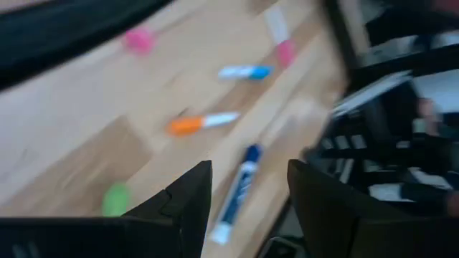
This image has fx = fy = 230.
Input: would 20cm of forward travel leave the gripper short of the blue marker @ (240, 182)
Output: No.
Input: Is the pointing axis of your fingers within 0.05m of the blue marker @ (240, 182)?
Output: No.
